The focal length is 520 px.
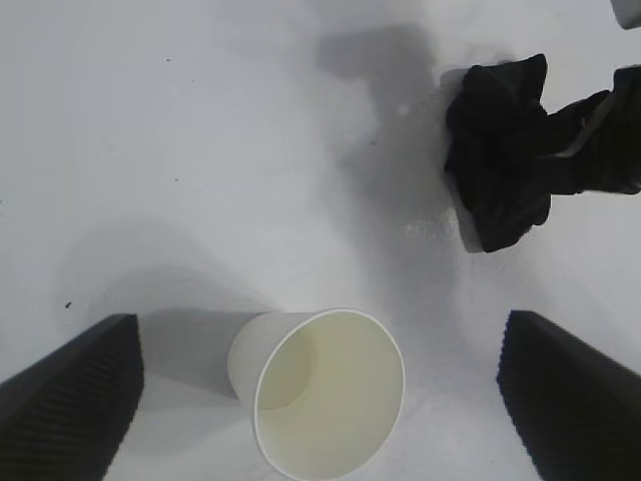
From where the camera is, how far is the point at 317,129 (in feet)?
0.98

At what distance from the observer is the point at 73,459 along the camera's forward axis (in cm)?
9.3

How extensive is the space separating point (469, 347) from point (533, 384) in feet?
0.79

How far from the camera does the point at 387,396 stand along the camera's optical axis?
23.6 cm

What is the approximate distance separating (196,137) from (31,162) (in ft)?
0.25

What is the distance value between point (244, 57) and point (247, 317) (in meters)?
0.14

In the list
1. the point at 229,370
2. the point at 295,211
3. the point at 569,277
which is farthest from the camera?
the point at 569,277

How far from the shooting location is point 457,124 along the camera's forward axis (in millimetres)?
335

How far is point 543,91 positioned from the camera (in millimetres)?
375

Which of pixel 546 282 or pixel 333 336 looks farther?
pixel 546 282

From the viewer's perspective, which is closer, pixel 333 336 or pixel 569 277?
pixel 333 336

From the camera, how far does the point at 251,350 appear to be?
8.76 inches

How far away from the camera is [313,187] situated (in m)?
0.30

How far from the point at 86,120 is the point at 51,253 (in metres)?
0.06

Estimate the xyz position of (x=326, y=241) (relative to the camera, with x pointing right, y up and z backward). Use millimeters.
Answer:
(-1, -8, -298)

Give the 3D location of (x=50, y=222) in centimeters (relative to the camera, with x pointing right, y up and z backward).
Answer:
(-12.6, 0.1, -23.7)

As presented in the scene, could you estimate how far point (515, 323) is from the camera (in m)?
0.12

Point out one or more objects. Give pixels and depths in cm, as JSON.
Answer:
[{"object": "rag", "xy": [496, 170], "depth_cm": 32.4}, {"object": "faint damp speckle", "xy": [425, 228], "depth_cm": 32.8}]
